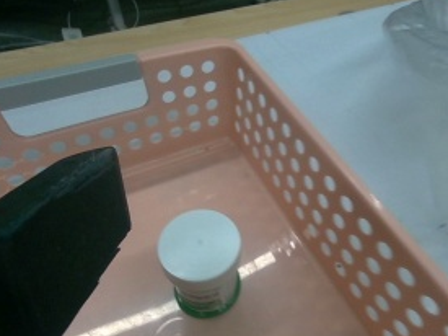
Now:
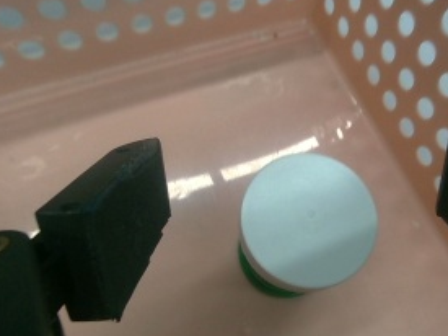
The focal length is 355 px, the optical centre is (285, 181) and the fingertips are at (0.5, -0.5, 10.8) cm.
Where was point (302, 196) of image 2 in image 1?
[195, 232]
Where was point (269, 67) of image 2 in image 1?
[202, 169]
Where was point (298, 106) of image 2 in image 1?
[221, 191]
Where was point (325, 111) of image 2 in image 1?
[239, 193]
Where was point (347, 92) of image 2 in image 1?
[255, 180]
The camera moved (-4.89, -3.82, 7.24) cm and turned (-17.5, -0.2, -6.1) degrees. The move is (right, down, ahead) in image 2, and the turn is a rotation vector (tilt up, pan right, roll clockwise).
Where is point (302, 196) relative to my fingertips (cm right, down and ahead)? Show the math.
In image 1: (195, 232)
Lens distortion: small
Without the rotation = (195, 232) rotated by (17.5, 0.2, 6.1) degrees = (197, 113)
Shift in x = 197 - 302 = -105 px
Pixels from centre = 197 - 285 = -88 px
Depth = (focal length · move right - pixels from centre · move ahead) / shift = (355 · (-4.89) - (-88) · 7.24) / (-105) = (-1735.95 - (-637.12)) / (-105) = -1098.83 / (-105) = 10.5 cm
Right of the camera = (x - centre x) · depth / focal length = (302 - 285) · 10.5 / 355 = 0.5 cm
Down from the camera = (y - centre y) · depth / focal length = (196 - 181) · 10.5 / 355 = 0.4 cm
Offset = (right, down, depth) - fingertips = (0.5, 0.4, 10.5) - (0.5, -0.5, 10.8) = (0.0, 0.9, -0.3) cm
Between the fingers? yes
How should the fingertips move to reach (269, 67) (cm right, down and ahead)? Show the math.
In image 1: (202, 169)
Lens distortion: small
Without the rotation = (202, 169) rotated by (17.5, 0.2, 6.1) degrees = (206, 46)
Shift in x = 206 - 269 = -63 px
Pixels from centre = 206 - 285 = -79 px
Depth = (focal length · move right - pixels from centre · move ahead) / shift = (355 · (-4.89) - (-79) · 7.24) / (-63) = (-1735.95 - (-571.96)) / (-63) = -1163.99 / (-63) = 18.5 cm
Right of the camera = (x - centre x) · depth / focal length = (269 - 285) · 18.5 / 355 = -0.8 cm
Down from the camera = (y - centre y) · depth / focal length = (67 - 181) · 18.5 / 355 = -5.9 cm
Offset = (right, down, depth) - fingertips = (-0.8, -5.9, 18.5) - (0.5, -0.5, 10.8) = (-1.3, -5.4, 7.7) cm
Between the fingers? no
